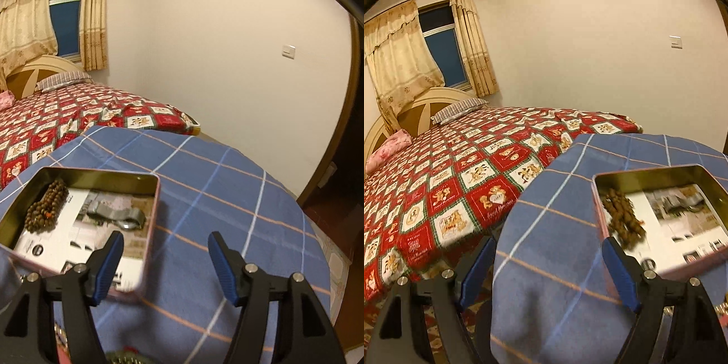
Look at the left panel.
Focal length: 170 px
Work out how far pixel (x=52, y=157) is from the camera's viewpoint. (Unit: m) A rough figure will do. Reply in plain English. Pixel (x=52, y=157) lies at roughly 0.30 meters from the camera.
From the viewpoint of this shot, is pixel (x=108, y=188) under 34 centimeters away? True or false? True
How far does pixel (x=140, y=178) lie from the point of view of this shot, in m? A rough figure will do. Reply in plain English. Pixel (x=140, y=178) has a depth from the camera of 0.22 meters.
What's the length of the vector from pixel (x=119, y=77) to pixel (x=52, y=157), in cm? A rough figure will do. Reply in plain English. As the crow flies, pixel (x=119, y=77) to pixel (x=52, y=157) is 235 centimeters.
